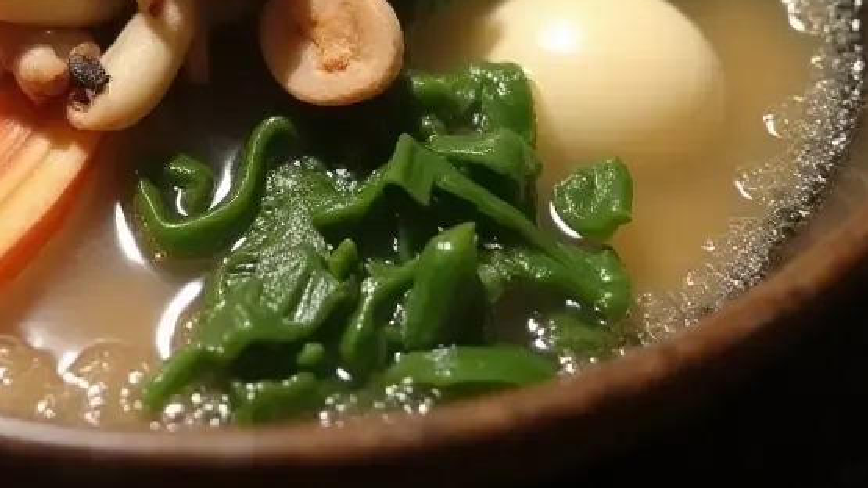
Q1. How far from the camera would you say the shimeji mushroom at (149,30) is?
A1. 29.9 centimeters.

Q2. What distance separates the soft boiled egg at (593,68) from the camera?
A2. 31.5 centimeters.

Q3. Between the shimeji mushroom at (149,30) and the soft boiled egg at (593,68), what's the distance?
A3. 6.1 centimeters.

